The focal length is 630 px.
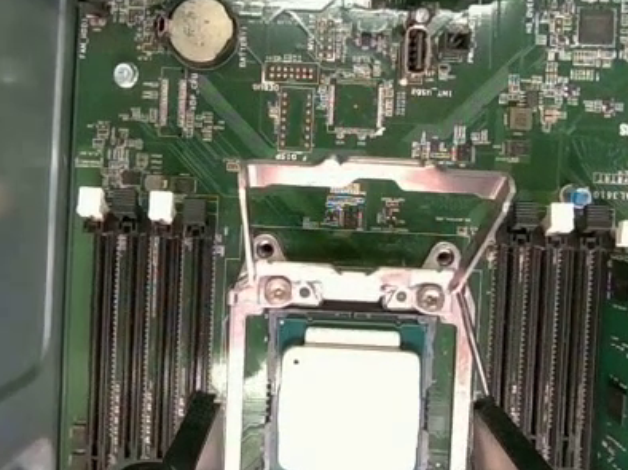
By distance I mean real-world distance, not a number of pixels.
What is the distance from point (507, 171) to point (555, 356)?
0.060 m

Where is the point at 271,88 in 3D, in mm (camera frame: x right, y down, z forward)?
(-13, -46, 196)

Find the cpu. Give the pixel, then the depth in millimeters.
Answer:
[348, 410], 194 millimeters

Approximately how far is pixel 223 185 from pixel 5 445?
95 millimetres

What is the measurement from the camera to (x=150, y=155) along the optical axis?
198mm

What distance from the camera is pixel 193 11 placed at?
190 millimetres

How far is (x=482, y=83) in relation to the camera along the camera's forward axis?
19.6 centimetres

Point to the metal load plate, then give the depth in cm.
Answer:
(372, 201), 19.8 cm

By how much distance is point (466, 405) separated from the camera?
0.657 ft

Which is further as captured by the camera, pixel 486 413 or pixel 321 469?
pixel 321 469

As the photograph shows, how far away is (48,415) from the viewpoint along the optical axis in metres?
0.198

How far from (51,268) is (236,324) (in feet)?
0.194

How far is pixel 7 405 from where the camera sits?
0.560ft

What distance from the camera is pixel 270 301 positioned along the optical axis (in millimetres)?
195

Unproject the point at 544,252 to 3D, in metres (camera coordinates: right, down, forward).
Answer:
(0.071, 0.005, 0.195)

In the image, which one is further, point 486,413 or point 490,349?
point 490,349

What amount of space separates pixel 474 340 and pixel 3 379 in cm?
13.1

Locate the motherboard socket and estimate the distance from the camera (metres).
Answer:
[254, 450], 0.202 metres

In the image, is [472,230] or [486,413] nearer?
[486,413]

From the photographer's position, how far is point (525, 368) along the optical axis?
0.198m
